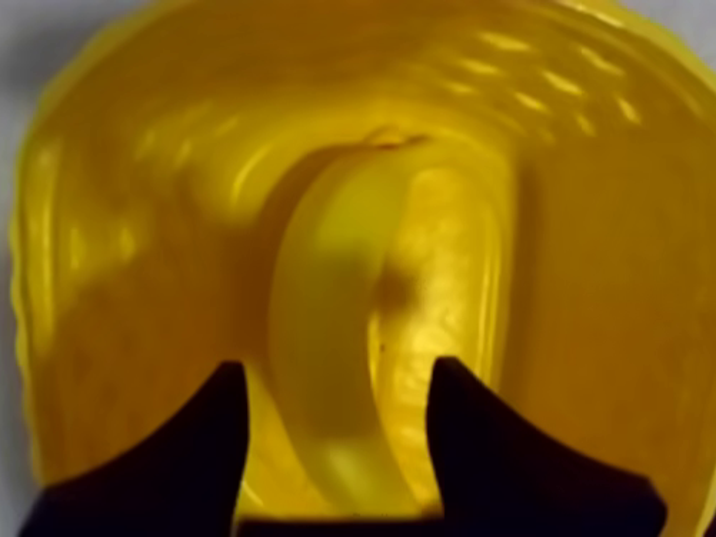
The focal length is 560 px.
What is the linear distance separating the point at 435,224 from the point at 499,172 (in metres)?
0.034

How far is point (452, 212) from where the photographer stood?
0.687ft

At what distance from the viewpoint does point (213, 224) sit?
206mm

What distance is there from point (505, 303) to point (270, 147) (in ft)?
0.361

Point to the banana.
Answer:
(329, 307)

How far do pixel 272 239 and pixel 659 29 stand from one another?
8.10 inches

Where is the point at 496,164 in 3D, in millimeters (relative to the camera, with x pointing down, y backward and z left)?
(-41, -211, -55)

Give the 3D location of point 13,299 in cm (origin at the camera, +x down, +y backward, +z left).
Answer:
(1.4, -21.4, 15.4)

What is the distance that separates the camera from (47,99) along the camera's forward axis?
203 mm

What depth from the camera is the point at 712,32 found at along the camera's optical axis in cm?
21.9

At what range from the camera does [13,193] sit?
8.19 inches

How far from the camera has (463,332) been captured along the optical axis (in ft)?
0.695

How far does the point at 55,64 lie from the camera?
20.3 centimetres

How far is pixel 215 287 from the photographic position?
20.9 cm

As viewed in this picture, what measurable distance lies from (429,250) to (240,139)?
0.083 metres
